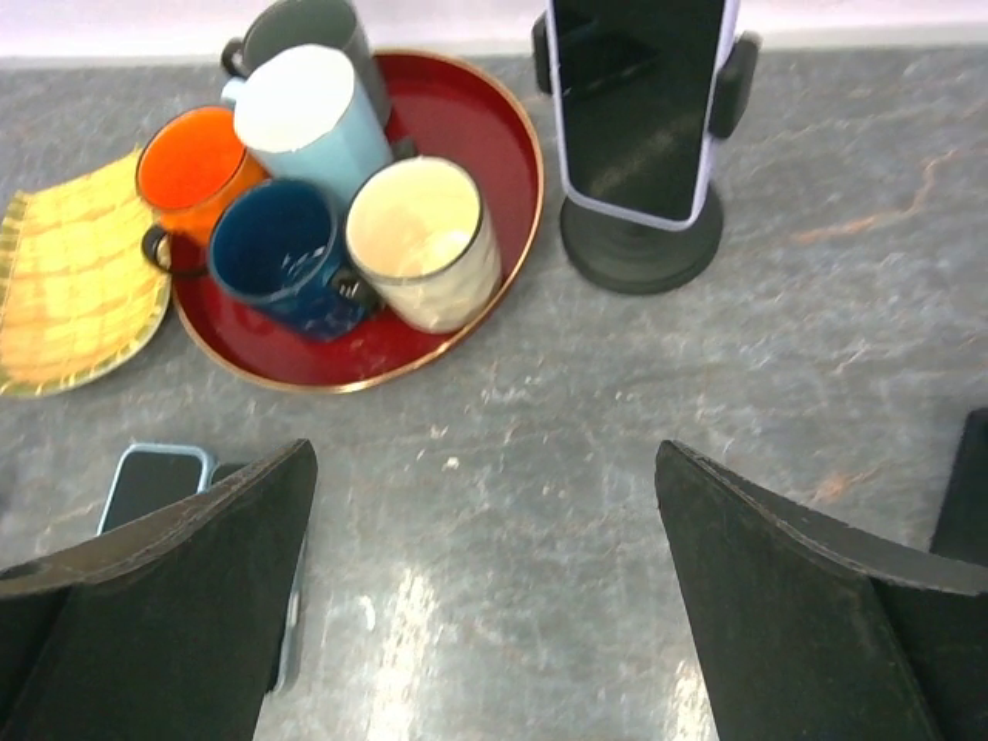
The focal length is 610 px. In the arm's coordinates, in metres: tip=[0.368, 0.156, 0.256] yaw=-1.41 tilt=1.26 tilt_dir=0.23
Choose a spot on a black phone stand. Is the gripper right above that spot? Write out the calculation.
Black phone stand: at (622, 255)
Spot straight below the gripper: (567, 551)
Offset right in the image ≈ 0.049 m
Offset up in the image ≈ 0.191 m
Image right, in the arm's axes = (cos(yaw), sin(yaw)) = (cos(-1.41), sin(-1.41)) = (0.160, -0.987)
Image up, in the arm's axes = (-sin(yaw), cos(yaw)) = (0.987, 0.160)
Move = offset right × image right + offset up × image up = 0.049 × (0.160, -0.987) + 0.191 × (0.987, 0.160) = (0.196, -0.018) m
New position = tip + move = (0.368, 0.156) + (0.196, -0.018) = (0.564, 0.138) m
Distance to move = √(0.196² + (-0.018)²) = 0.197 m
Lined up (within 0.02 m)? 0.197 ≥ 0.02, so no
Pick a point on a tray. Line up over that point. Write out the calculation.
Tray: at (460, 116)
Spot straight below the gripper: (567, 551)
Offset right in the image ≈ -0.068 m
Offset up in the image ≈ 0.344 m
Image right, in the arm's axes = (cos(yaw), sin(yaw)) = (cos(-1.41), sin(-1.41)) = (0.160, -0.987)
Image up, in the arm's axes = (-sin(yaw), cos(yaw)) = (0.987, 0.160)
Move = offset right × image right + offset up × image up = -0.068 × (0.160, -0.987) + 0.344 × (0.987, 0.160) = (0.329, 0.122) m
New position = tip + move = (0.368, 0.156) + (0.329, 0.122) = (0.697, 0.278) m
Distance to move = √(0.329² + 0.122²) = 0.351 m
Lined up before the move (within 0.02 m)? 0.351 ≥ 0.02, so no
